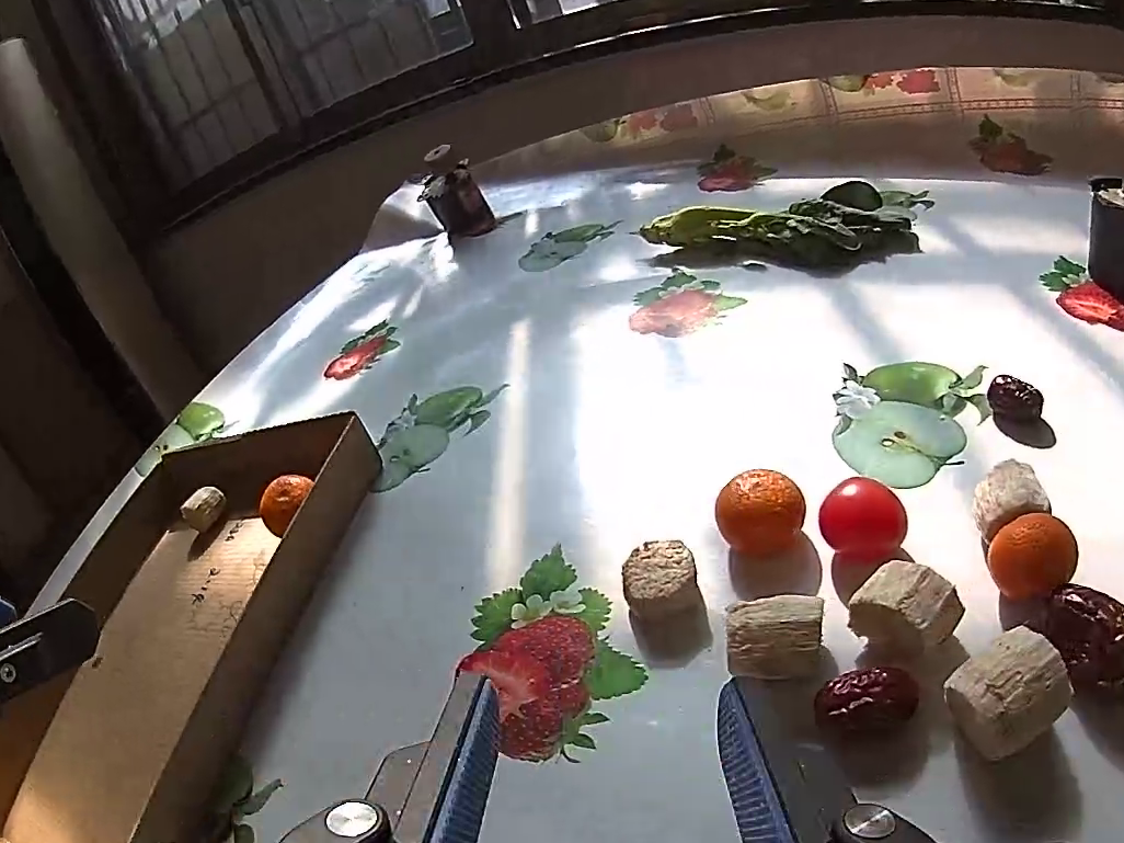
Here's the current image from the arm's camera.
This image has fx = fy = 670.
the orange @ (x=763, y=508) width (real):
0.033 m.
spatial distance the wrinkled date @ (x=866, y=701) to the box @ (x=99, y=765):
0.361 m.
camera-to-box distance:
0.263 m.
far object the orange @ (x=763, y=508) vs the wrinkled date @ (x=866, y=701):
The orange.
